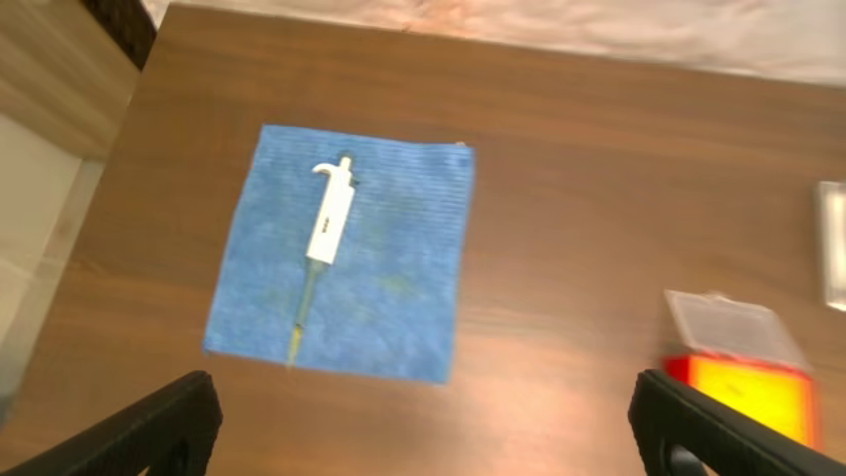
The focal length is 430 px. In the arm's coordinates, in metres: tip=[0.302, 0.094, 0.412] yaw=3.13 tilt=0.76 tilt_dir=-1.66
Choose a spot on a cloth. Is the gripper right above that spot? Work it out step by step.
Cloth: at (380, 328)
Going straight down, the gripper lands at: (408, 374)
Gap right in the image ≈ -0.036 m
Gap up in the image ≈ 0.052 m
Image right, in the arm's axes = (cos(yaw), sin(yaw)) = (cos(3.13), sin(3.13)) = (-1.000, 0.012)
Image up, in the arm's axes = (-sin(yaw), cos(yaw)) = (-0.012, -1.000)
Move = gap right · image right + gap up · image up = -0.036 · (-1.000, 0.012) + 0.052 · (-0.012, -1.000) = (0.035, -0.052) m
Goal = tip + move = (0.302, 0.094) + (0.035, -0.052) = (0.337, 0.042) m
Distance to move = √(0.035² + (-0.052)²) = 0.063 m
Lined up (within 0.02 m)? 0.063 ≥ 0.02, so no
